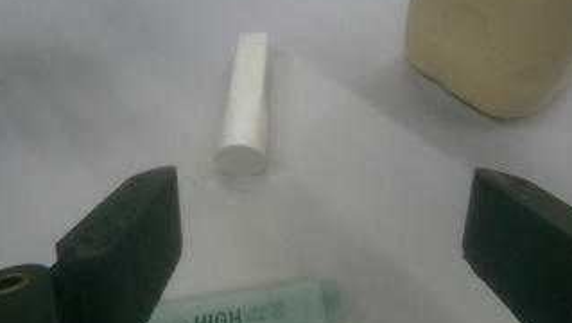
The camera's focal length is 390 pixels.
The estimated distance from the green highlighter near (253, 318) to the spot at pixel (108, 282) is 10cm.
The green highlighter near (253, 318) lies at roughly 15cm from the camera.
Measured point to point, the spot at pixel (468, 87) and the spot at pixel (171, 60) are 18cm apart.
